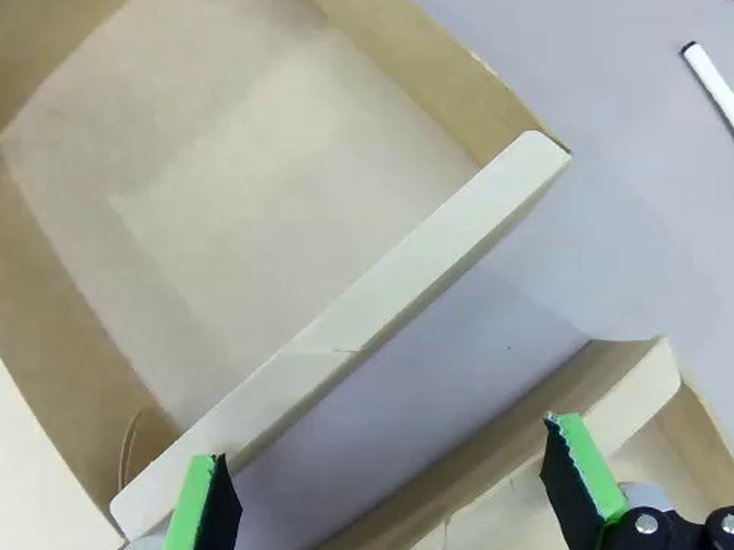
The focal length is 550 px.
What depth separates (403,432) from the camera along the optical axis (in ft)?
0.768

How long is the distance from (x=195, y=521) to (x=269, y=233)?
6.29 inches

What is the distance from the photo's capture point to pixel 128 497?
0.142m

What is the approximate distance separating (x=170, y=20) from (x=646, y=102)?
24.9 cm

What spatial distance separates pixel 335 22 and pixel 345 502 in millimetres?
226

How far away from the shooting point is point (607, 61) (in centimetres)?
24.2

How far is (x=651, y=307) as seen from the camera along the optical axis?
22.9cm

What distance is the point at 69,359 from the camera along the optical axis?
0.202 m

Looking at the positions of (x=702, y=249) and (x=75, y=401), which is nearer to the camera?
(x=75, y=401)

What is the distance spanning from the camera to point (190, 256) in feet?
0.815

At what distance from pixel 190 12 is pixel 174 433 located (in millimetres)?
216

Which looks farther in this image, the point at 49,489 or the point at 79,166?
the point at 79,166

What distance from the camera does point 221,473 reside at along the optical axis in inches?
4.96

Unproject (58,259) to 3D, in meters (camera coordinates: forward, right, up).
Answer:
(0.254, -0.159, 0.010)

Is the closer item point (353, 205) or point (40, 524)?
point (40, 524)

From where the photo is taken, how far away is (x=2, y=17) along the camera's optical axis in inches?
8.48

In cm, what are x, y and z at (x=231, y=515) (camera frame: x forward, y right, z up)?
(12.3, -3.3, -5.9)

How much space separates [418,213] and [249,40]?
0.124 meters

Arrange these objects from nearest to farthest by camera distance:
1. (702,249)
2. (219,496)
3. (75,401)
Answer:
1. (219,496)
2. (75,401)
3. (702,249)

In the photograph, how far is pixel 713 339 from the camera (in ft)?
0.734

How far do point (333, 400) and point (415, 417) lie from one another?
3.7cm

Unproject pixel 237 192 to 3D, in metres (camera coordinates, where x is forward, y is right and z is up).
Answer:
(0.249, -0.060, 0.039)

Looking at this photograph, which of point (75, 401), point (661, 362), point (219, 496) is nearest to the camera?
point (219, 496)
